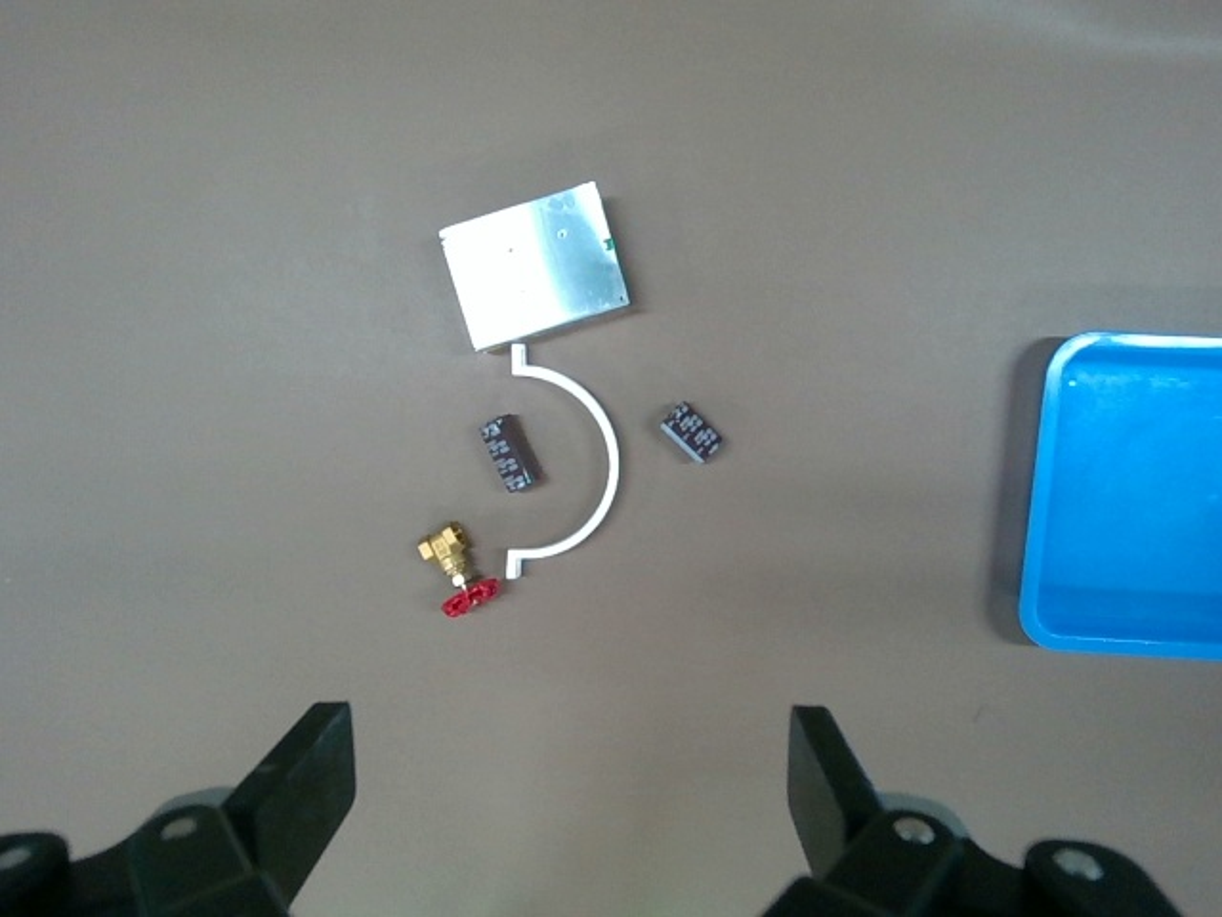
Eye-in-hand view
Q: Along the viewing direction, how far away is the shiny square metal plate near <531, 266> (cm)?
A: 58.5 cm
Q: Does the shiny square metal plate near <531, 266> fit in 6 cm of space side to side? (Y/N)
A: N
